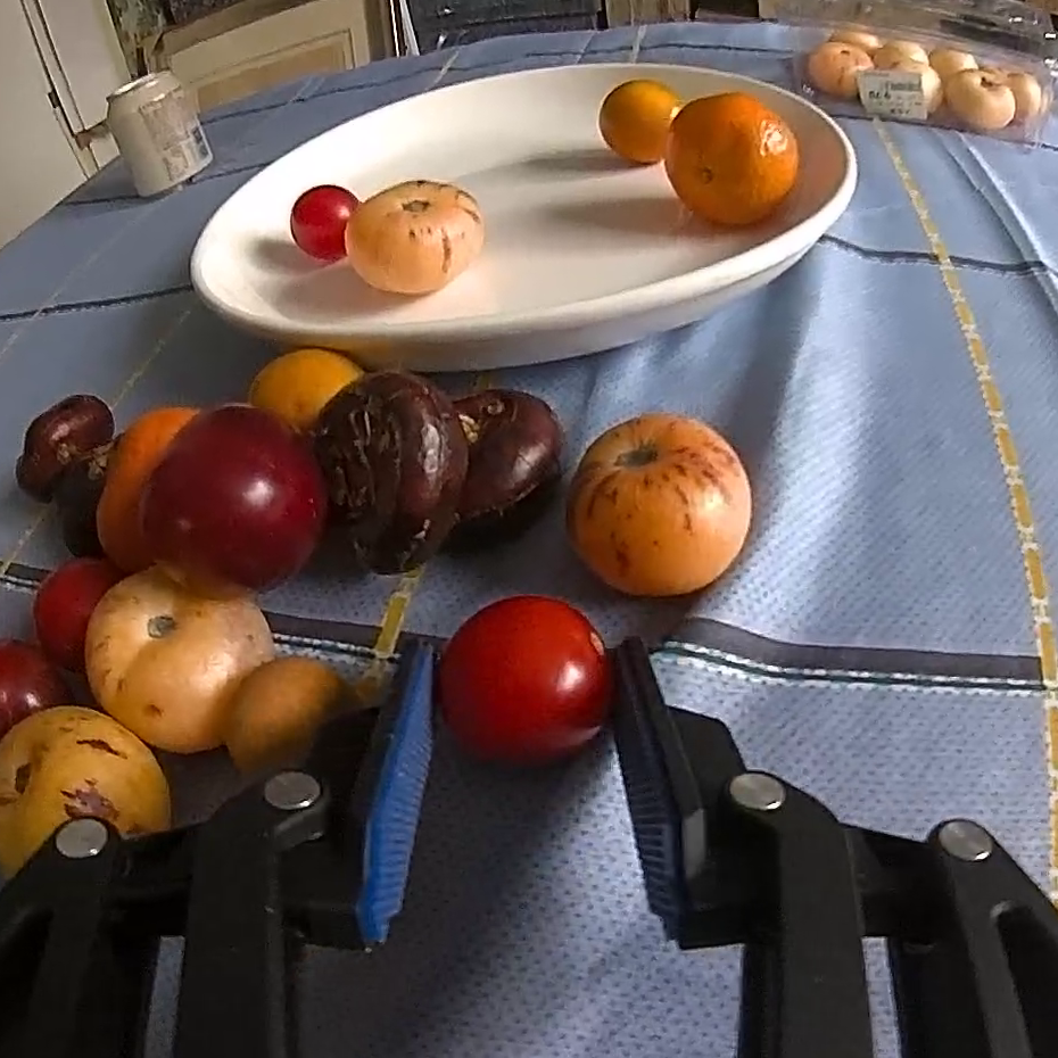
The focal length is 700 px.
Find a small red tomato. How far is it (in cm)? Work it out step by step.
Location: (521, 675)
Endpoints: (524, 596), (524, 763)
Size in the image = 763 − 596 = 167 px
Actual size ≈ 2.9 cm
Distance from the camera = focal length × actual size / size in the image = 700 × 2.9 / 167 = 12.2 cm
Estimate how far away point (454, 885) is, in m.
0.114
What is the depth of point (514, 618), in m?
0.119
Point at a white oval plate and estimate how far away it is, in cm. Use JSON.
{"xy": [591, 259], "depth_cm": 23.6}
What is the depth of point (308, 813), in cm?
7.3
